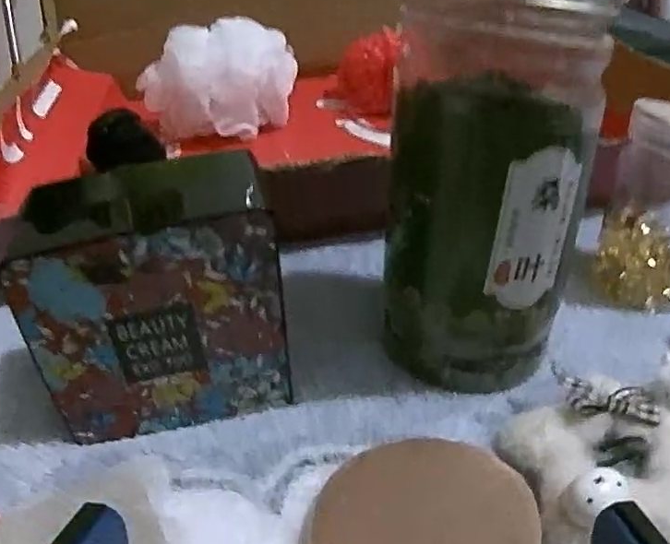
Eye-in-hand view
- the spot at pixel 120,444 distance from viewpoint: 15 centimeters
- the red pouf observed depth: 36 centimeters
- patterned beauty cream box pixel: 149,305
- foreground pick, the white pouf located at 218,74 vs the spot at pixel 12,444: The spot at pixel 12,444
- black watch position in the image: Not in this picture
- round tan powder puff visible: Yep
